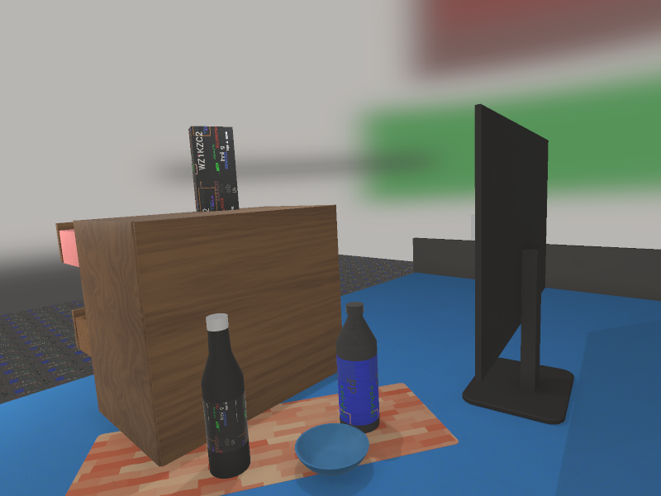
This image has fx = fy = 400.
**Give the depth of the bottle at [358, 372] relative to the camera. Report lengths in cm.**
About 65.5 centimeters.

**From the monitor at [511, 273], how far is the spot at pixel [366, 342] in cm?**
About 26.9 centimeters.

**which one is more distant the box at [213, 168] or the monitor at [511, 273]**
The box.

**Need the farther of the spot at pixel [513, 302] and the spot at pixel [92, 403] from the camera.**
The spot at pixel [92, 403].

